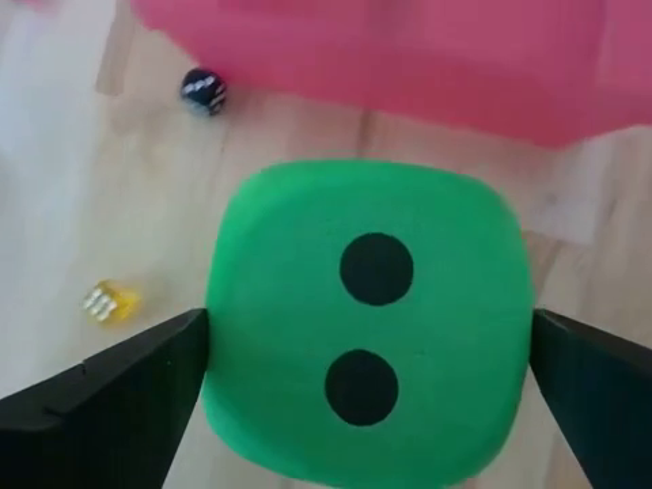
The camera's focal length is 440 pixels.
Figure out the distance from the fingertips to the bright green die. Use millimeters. 10
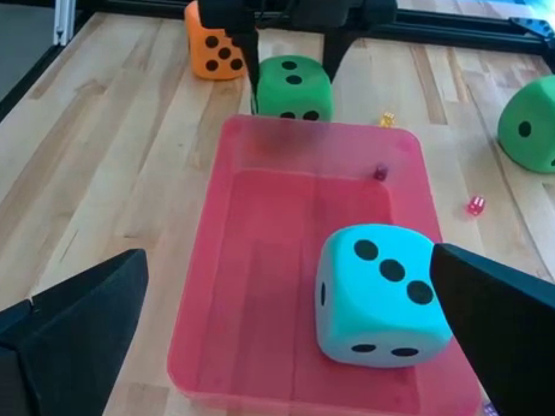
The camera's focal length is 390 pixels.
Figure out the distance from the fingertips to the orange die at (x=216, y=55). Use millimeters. 446
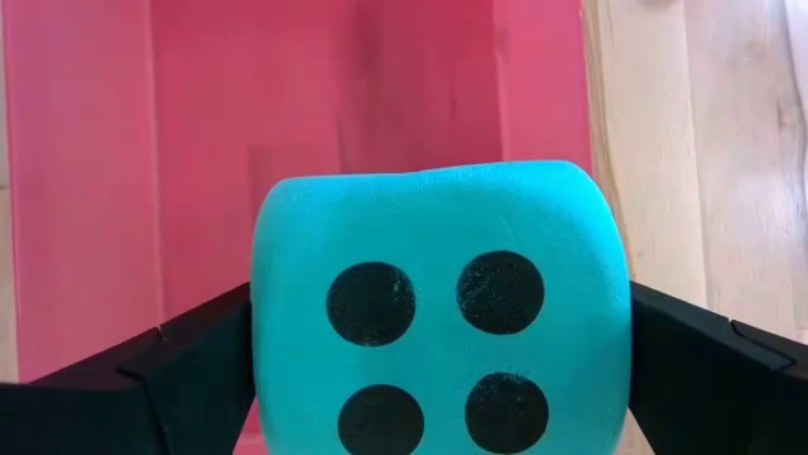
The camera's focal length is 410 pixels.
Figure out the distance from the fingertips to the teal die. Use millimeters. 32
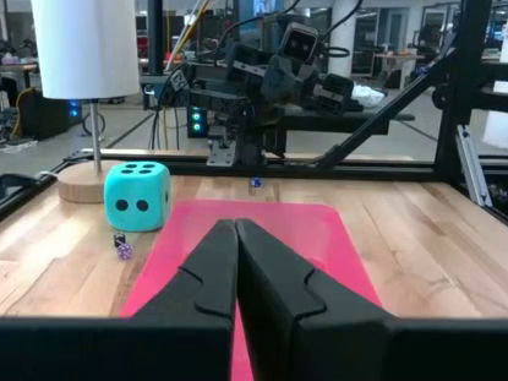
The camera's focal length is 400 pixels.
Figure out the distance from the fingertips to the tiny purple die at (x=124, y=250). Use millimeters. 392
